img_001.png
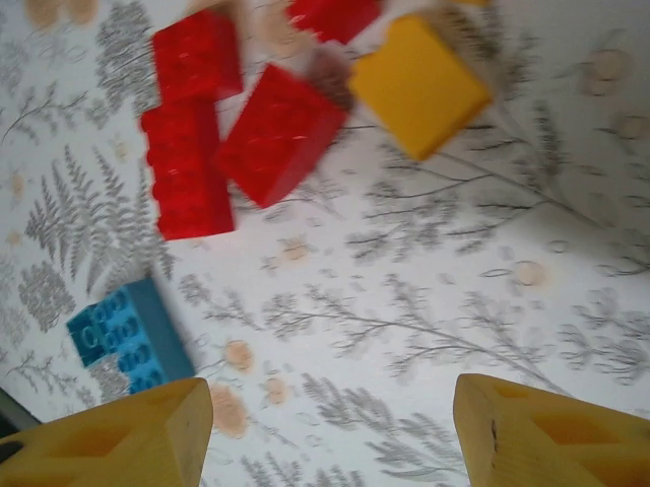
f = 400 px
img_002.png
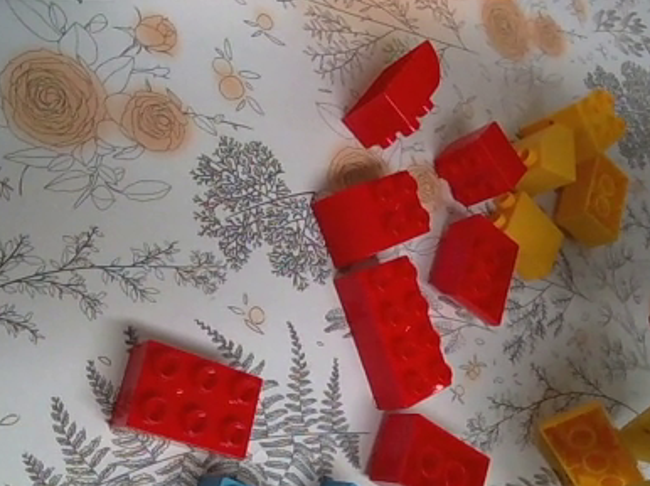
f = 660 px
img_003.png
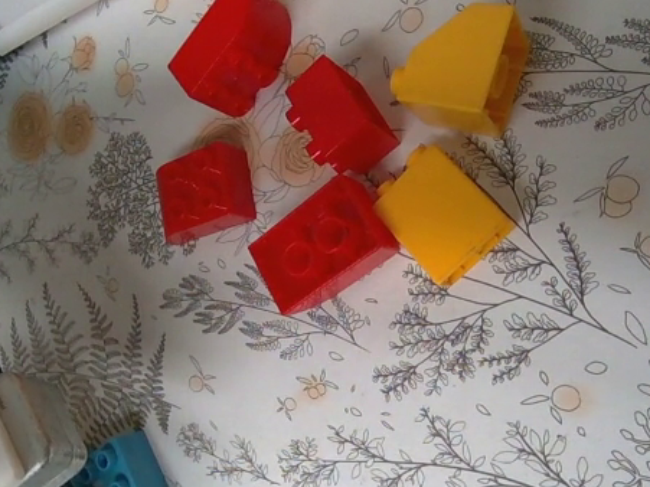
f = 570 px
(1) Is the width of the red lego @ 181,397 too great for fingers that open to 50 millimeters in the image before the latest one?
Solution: No.
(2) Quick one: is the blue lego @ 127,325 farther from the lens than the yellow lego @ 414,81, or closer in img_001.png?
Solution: farther
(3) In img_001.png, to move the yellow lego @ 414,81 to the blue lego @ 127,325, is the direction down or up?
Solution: down
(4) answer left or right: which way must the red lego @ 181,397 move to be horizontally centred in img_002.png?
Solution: right
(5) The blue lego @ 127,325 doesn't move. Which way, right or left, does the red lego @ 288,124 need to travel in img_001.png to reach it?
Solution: left
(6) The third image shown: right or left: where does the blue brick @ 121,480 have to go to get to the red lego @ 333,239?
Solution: right
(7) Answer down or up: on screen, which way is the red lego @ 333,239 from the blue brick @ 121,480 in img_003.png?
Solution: up
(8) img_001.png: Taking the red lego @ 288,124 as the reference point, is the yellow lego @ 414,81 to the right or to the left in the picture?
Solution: right
